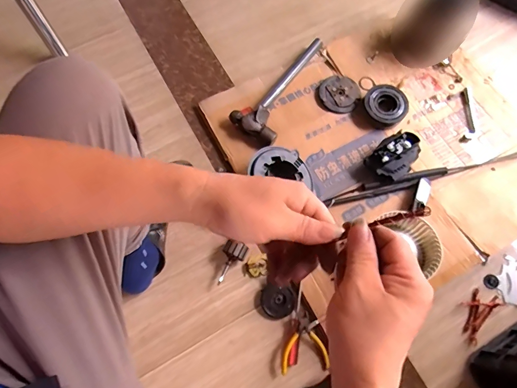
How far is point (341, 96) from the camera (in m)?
0.919
